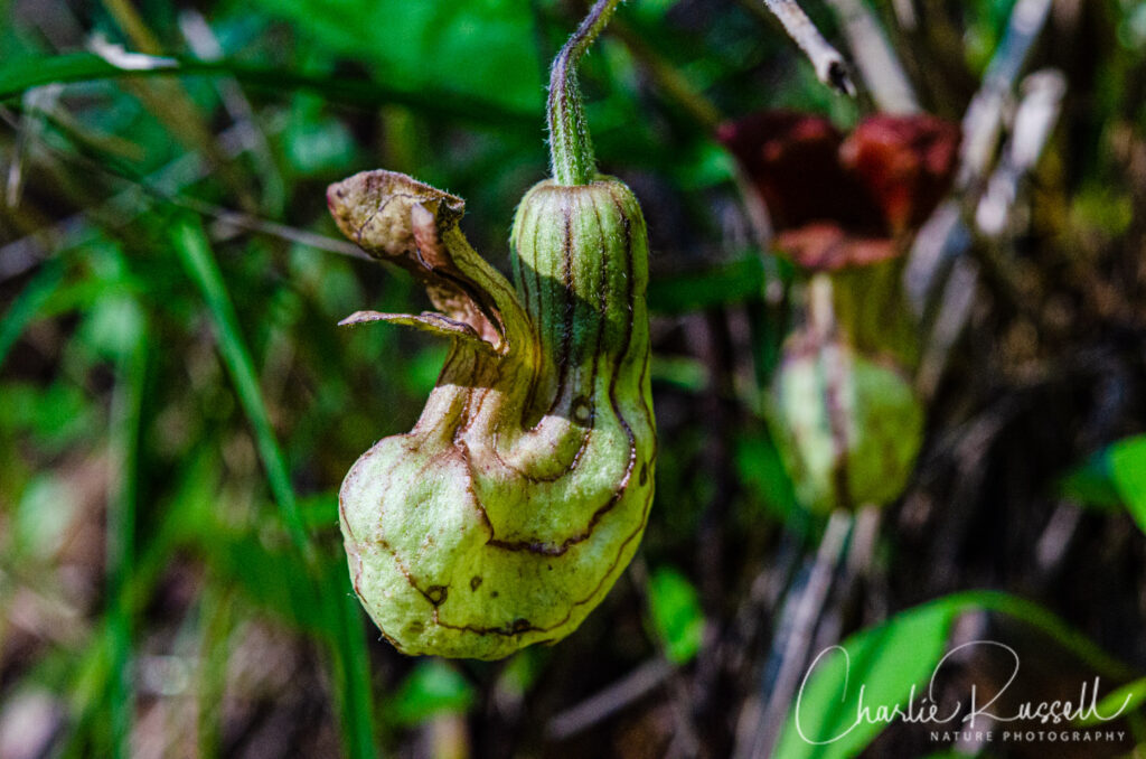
Q1. Teleop here, how wide is the flower's curved tube at <507, 419> so I can set the jaws?
A1. ~23 millimetres

Q2. Measured side to side, is the flaring flower lip at <845, 181> larger than 40 millimetres? Reply YES or NO.
A2. NO

Q3. the depth at the flower's curved tube at <507, 419>?
A3. ~97 millimetres

Q4. How long is the flower's curved tube at <507, 419> in reality?
A4. ~33 millimetres

Q5. Longest side of the california dutchman's pipe flower at <848, 290> — how long?
A5. ~37 millimetres

